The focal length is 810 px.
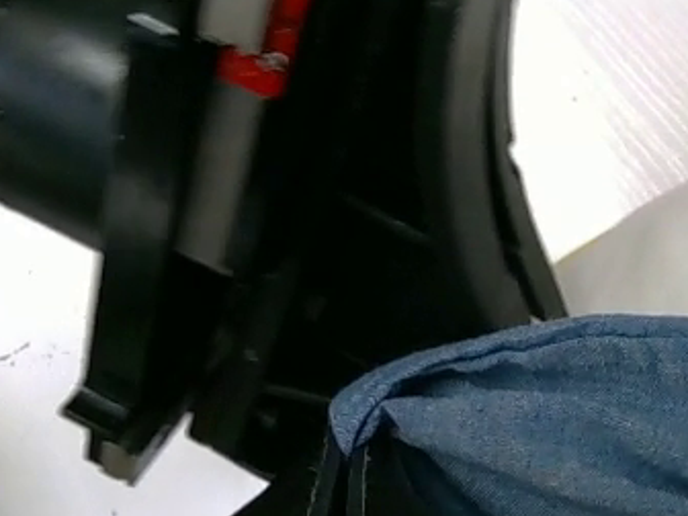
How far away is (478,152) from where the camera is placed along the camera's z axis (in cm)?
12.6

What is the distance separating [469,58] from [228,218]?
40 mm

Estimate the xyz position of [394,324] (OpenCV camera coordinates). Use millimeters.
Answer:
(9, 12, 140)

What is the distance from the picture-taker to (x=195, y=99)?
0.349 ft

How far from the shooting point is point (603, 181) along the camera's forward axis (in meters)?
0.370

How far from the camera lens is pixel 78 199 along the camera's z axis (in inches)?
5.16

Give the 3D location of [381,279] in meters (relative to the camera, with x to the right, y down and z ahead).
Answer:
(0.006, 0.004, 0.135)

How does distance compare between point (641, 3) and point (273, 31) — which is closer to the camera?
point (273, 31)

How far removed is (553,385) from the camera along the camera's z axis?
0.144m

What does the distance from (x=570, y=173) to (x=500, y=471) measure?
0.261 m

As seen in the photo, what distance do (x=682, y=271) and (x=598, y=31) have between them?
121 millimetres

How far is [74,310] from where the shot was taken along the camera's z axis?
476 mm

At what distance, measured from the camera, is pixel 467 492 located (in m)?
0.139

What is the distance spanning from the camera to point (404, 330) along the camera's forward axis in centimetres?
14.0

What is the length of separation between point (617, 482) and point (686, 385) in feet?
0.074

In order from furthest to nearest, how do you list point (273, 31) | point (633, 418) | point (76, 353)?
point (76, 353) → point (633, 418) → point (273, 31)

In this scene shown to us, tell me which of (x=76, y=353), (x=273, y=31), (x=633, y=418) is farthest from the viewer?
(x=76, y=353)

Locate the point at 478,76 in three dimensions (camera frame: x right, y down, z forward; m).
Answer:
(0.020, -0.026, 0.119)

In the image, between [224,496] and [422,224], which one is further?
[224,496]

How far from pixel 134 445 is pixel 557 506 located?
76mm

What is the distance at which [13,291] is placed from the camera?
49.5 cm

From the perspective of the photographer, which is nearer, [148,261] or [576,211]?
[148,261]

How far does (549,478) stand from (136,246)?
0.081 meters
